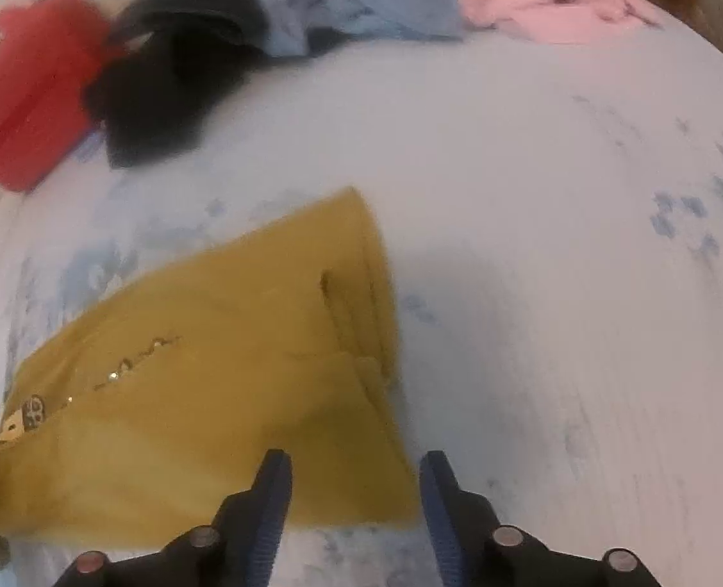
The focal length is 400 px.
| the spot at pixel column 257, row 113 camera depth | 13.1 inches |
| the spot at pixel column 103, row 357 distance from viewpoint | 10.0 inches |
| the spot at pixel column 381, row 278 observed depth | 8.8 inches |
| more remote of the spot at pixel column 230, row 266 and the spot at pixel column 522, row 356 | the spot at pixel column 230, row 266 |
